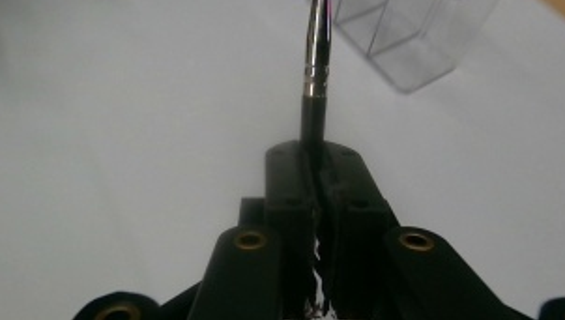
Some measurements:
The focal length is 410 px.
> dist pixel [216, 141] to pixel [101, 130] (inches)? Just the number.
3.0
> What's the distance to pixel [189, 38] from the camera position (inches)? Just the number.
12.2
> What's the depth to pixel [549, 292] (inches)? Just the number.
9.2
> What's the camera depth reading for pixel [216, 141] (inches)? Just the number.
10.5
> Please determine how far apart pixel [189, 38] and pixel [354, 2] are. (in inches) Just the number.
5.0
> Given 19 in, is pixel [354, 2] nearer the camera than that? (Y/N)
Y
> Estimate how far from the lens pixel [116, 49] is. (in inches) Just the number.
11.8
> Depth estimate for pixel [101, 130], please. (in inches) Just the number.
10.4
